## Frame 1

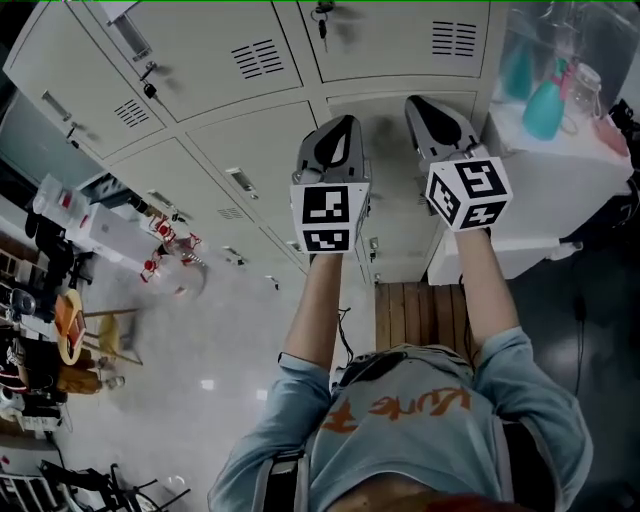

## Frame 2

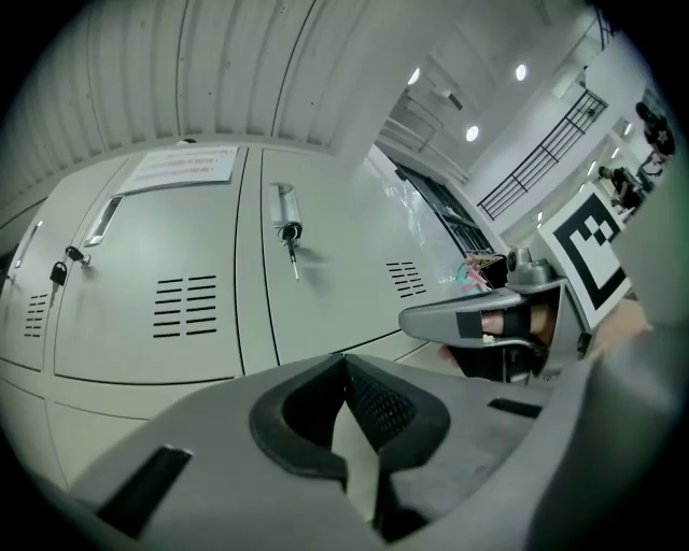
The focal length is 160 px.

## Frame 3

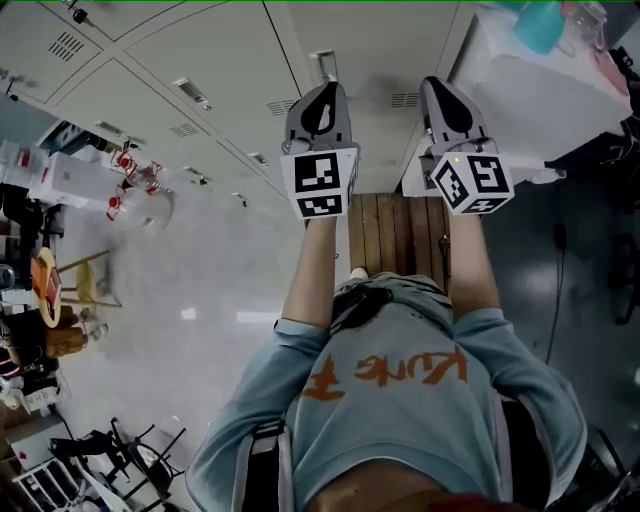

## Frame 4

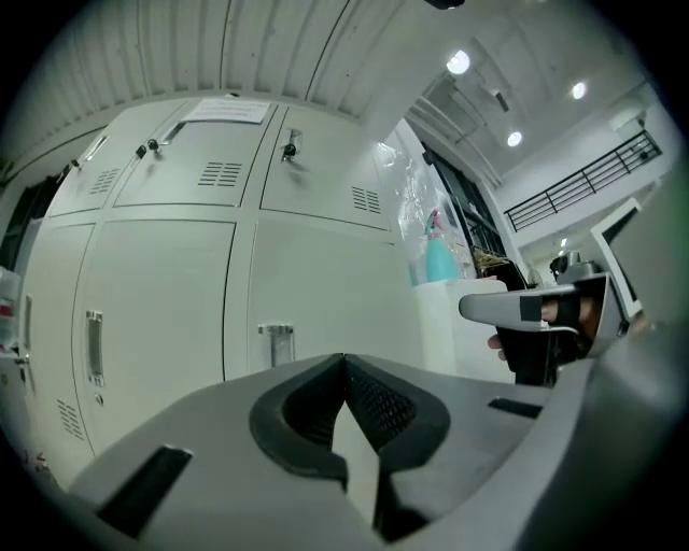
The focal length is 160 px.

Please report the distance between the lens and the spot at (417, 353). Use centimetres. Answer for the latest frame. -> 28
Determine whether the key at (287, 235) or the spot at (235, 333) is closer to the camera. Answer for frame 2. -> spot at (235, 333)
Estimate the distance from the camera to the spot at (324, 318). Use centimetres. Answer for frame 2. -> 17
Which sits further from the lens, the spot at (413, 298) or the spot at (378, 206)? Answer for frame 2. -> spot at (378, 206)
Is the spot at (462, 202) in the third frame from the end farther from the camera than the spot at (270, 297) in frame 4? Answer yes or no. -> Yes
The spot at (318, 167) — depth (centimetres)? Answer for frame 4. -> 31
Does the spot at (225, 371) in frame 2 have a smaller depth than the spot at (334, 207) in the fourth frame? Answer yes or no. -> Yes
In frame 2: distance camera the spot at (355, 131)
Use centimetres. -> 95
